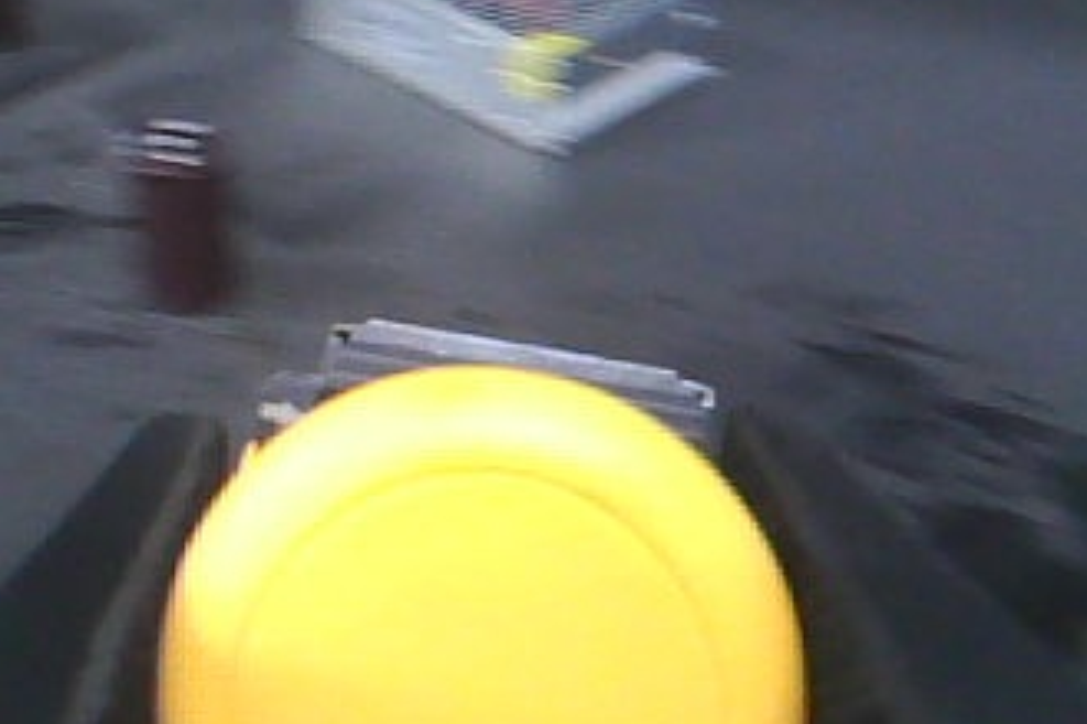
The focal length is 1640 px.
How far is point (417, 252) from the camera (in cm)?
52.3
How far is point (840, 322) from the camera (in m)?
0.498
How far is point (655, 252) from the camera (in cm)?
52.8
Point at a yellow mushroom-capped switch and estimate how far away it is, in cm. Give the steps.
Location: (484, 682)
Edges: (163, 669), (801, 669)
Apparent size = 801 − 163 = 638 px
True size ≈ 3.6 cm
Depth = focal length × true size / apparent size = 1640 × 3.6 / 638 = 9.3 cm
